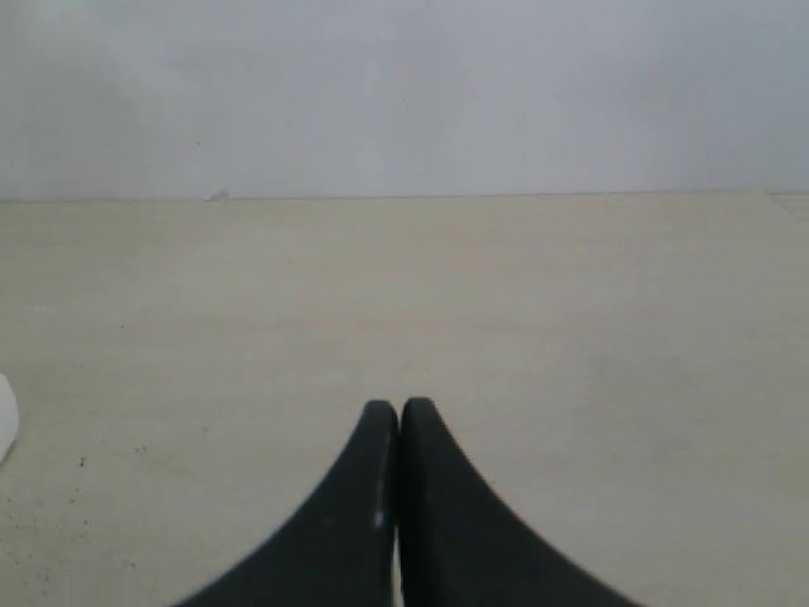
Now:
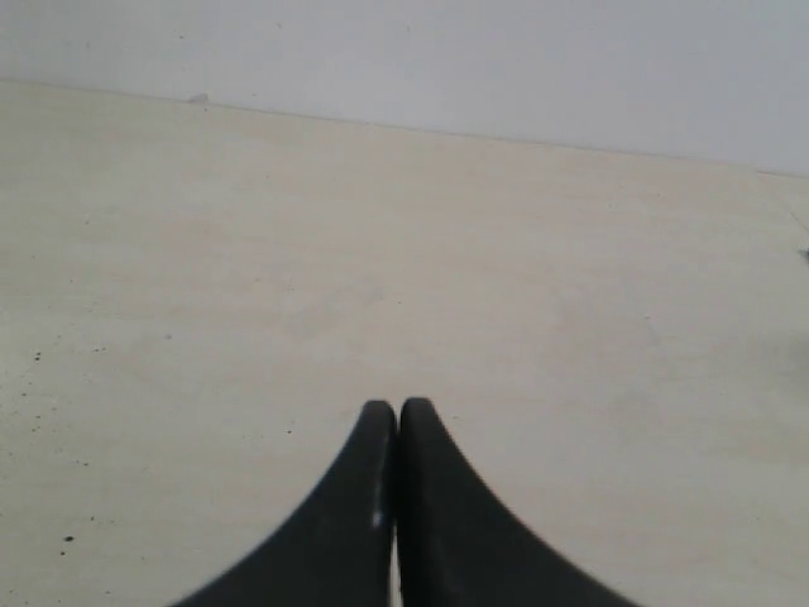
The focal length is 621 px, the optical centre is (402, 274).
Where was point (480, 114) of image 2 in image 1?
[486, 176]
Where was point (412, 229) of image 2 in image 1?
[430, 296]
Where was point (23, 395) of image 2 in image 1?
[71, 501]
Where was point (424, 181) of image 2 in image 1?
[438, 247]
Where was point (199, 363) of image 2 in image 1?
[234, 452]
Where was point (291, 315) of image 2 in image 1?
[319, 394]
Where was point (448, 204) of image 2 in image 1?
[463, 267]
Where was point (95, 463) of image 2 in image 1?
[142, 563]
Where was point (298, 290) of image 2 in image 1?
[325, 368]
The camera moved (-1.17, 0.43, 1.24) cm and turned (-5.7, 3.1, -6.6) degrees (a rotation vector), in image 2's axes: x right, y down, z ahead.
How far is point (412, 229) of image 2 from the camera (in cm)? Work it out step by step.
Same point in image 1: (430, 296)
Lens distortion: small
Without the rotation = (430, 296) rotated by (5.7, -3.1, 6.6) degrees = (397, 235)
Parallax in x = 397 - 412 = -15 px
Pixels from centre = 397 - 402 = -5 px
Depth = (focal length * move right - pixels from centre * move ahead) / parallax = (621 * (-1.17) - (-5) * 1.24) / (-15) = (-726.57 - (-6.2)) / (-15) = -720.37 / (-15) = 48.0 cm
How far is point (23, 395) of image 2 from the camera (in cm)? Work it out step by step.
Same point in image 1: (71, 501)
Lens distortion: small
Without the rotation = (71, 501) rotated by (5.7, -3.1, 6.6) degrees = (16, 398)
Parallax in x = 16 - 23 = -7 px, too small to triangulate
Estimated depth: about 32.4 cm
